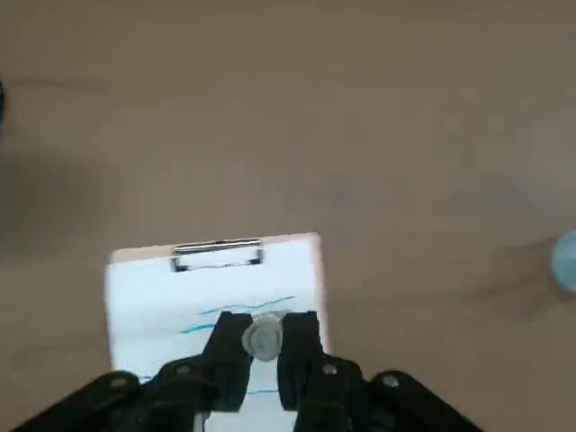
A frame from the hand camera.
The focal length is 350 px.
Operator: Measure the board at (x=317, y=270) to the spot at (x=248, y=22), straight line. No need to be exact. If it isn't there, say "missing".
Robot: 30 centimeters
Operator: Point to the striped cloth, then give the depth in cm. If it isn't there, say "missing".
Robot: missing
